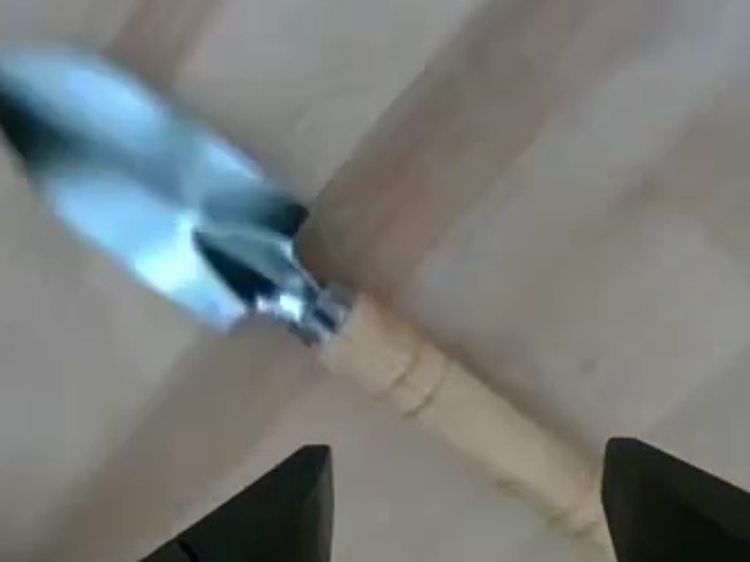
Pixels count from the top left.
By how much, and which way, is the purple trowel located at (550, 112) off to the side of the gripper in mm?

I can't see the purple trowel here.

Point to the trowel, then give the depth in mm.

(231, 242), 152 mm

